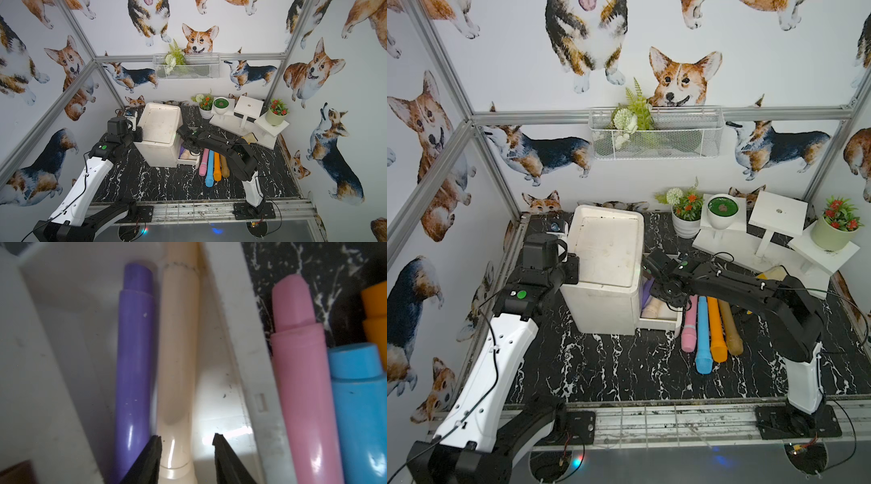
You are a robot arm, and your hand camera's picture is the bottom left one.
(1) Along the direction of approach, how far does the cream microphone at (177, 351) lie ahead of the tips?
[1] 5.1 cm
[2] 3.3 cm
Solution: [2]
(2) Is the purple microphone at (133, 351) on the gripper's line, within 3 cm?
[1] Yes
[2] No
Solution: [2]
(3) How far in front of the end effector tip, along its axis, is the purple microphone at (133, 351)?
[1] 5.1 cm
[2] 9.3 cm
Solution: [1]
